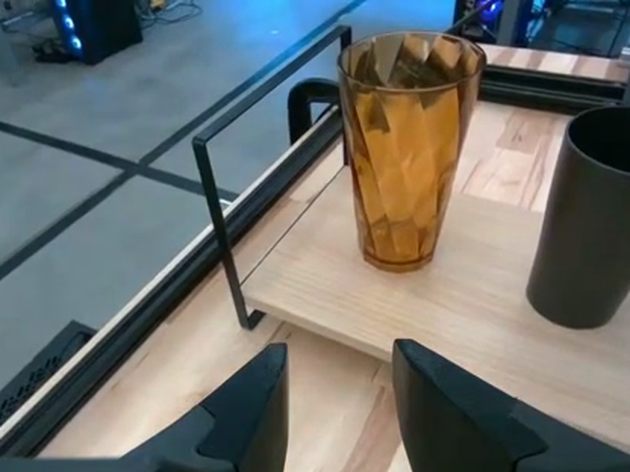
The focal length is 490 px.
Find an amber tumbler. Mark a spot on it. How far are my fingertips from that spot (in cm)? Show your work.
Where the fingertips would meet: at (338, 363), depth ≈ 11.0 cm
Amber tumbler: at (409, 153), depth ≈ 30.1 cm
Ahead = object depth − fingertip depth = 30.1 − 11.0 = 19.1 cm
Right of the fingertips ≈ 6.2 cm
Down from the fingertips ≈ -9.5 cm
Straight-line distance = √(ahead² + right² + down²) = √(19.1² + 6.2² + (-9.5)²) = 22.2 cm
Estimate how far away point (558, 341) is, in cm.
33.3
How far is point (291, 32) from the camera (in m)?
3.14
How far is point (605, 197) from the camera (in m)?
0.26
